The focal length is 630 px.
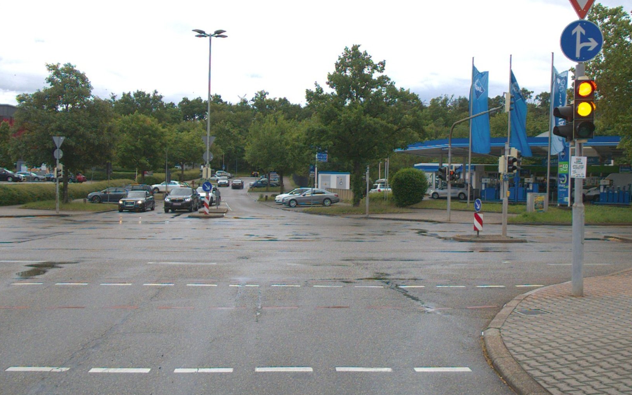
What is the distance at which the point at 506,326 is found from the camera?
7093mm

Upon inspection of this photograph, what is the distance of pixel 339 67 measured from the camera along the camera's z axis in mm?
45952

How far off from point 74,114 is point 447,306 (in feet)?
128

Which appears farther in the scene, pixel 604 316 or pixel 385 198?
pixel 385 198

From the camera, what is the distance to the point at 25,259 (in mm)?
13755

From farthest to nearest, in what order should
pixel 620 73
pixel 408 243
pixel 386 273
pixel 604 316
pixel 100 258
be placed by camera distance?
pixel 620 73 → pixel 408 243 → pixel 100 258 → pixel 386 273 → pixel 604 316

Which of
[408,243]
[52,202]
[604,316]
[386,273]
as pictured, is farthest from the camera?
[52,202]

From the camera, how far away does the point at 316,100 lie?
144ft

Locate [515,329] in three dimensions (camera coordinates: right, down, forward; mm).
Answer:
(2187, 1382, 6942)

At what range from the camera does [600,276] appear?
11.4 m

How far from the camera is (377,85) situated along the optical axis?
42789mm

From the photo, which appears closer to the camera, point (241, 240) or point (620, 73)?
point (241, 240)

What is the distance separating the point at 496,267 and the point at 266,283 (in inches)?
217

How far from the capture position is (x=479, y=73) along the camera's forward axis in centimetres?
4470

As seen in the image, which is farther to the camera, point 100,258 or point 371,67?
point 371,67

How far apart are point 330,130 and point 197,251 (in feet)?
88.8

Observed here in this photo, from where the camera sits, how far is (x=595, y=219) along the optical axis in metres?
34.8

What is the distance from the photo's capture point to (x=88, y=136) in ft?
139

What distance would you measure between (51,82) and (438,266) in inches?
1515

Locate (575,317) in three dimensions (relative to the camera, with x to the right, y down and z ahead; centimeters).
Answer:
(311, 137, 757)

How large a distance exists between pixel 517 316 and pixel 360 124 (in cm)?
3362

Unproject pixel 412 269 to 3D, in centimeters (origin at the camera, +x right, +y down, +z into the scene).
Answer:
(198, 140, 1292)

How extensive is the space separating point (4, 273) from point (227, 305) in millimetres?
5573
